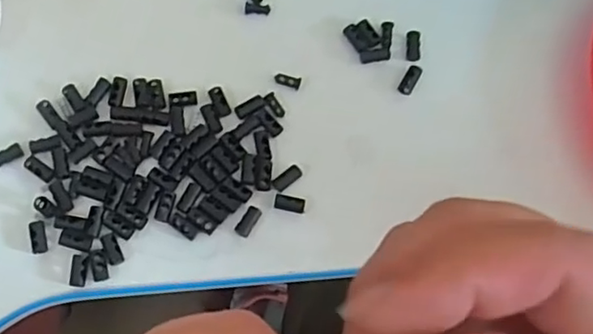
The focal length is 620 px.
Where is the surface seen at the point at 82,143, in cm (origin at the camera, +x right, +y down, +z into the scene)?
(-13.0, -1.5, 36.5)

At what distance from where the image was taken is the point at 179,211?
1.184ft

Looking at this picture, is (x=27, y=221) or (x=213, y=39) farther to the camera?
(x=213, y=39)

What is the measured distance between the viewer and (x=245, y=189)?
1.208ft

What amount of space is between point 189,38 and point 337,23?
0.098 meters

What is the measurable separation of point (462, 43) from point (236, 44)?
14.6cm

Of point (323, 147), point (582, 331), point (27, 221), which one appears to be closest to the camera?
point (582, 331)

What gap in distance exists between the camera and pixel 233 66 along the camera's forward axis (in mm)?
397

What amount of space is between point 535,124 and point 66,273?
29.7 cm

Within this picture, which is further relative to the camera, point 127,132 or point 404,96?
point 404,96

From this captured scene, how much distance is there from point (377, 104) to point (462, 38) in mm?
72

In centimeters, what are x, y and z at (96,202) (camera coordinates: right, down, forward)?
(-11.8, 2.1, 35.5)

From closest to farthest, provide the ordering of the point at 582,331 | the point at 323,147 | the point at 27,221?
the point at 582,331
the point at 27,221
the point at 323,147

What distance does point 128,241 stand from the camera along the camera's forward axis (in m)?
0.353

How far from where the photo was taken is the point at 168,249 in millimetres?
356

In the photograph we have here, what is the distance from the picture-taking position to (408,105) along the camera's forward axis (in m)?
0.407

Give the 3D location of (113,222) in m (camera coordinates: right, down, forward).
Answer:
(-0.107, 0.033, 0.353)

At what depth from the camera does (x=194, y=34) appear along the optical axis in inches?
15.72

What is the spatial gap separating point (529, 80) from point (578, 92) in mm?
28

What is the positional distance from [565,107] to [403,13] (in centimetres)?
11.6

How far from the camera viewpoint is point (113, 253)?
0.348m

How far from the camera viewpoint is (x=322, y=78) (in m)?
0.405

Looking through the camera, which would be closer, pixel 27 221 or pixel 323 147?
pixel 27 221
